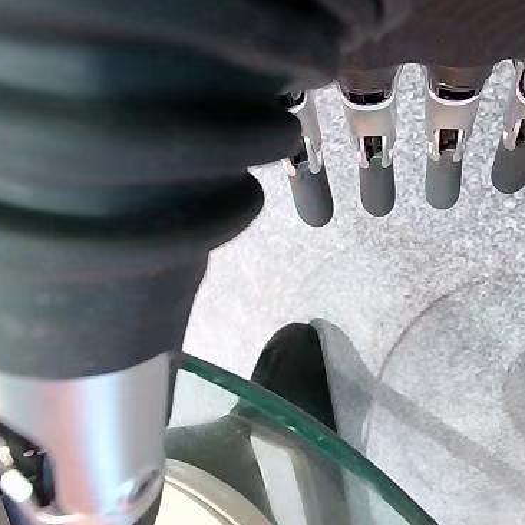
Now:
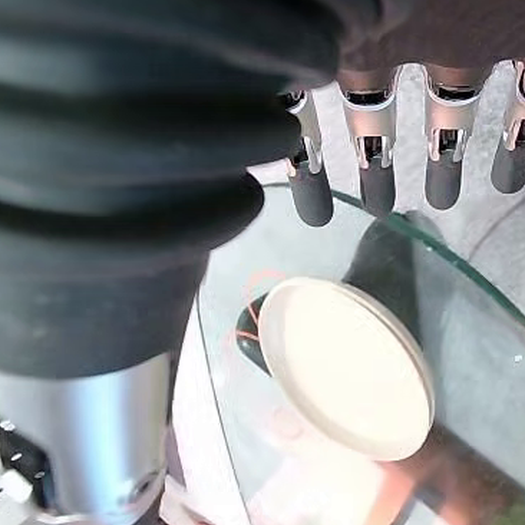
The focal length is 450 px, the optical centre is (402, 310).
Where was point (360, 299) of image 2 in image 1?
[197, 485]
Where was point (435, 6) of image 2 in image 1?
on the gripper
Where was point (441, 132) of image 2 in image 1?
on the gripper
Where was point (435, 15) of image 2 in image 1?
on the gripper
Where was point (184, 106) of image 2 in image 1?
on the gripper
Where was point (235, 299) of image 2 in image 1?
hidden
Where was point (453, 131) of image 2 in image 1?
on the gripper
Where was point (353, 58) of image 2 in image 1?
on the gripper
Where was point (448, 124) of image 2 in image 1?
on the gripper
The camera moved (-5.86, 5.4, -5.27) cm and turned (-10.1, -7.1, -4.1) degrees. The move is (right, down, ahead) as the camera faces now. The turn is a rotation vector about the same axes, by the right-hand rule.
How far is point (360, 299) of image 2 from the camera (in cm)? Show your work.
In image 1: (197, 485)
Lens distortion: small
Without the rotation = (197, 485) rotated by (10.1, 7.1, 4.1) degrees = (261, 381)
Parallax in x = 261 - 360 = -99 px
Pixels from centre = 261 - 402 = -141 px
Depth = (focal length * move right - pixels from centre * move ahead) / parallax = (450 * (-5.86) - (-141) * (-5.27)) / (-99) = (-2637 - 743.07) / (-99) = -3380.07 / (-99) = 34.1 cm
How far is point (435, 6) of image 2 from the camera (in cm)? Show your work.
In image 1: it moves with the camera, so can't triangulate
Depth by eye: about 6.2 cm
